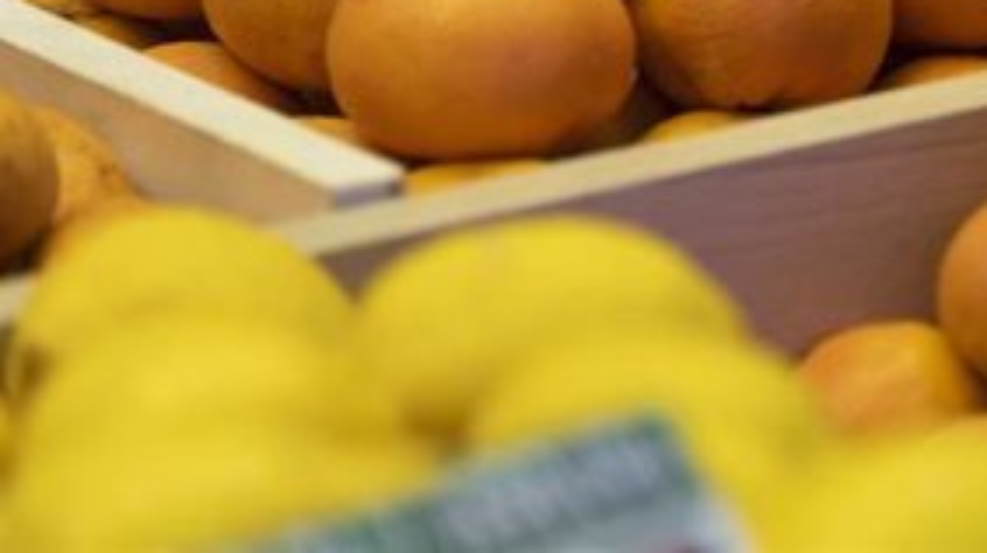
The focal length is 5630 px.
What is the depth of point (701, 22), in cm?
136.6
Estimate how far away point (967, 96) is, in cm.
135.3
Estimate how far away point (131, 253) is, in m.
1.147
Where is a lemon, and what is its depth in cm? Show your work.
Pixel: (523, 302)
Edge pixels: (362, 341), (698, 267)
Apparent size = sqrt((698 - 362)^2 + (341 - 267)^2) = 344 px
Physical size: about 6.7 cm
Depth = focal length * physical size / apparent size = 5630 * 6.7 / 344 = 109.7 cm
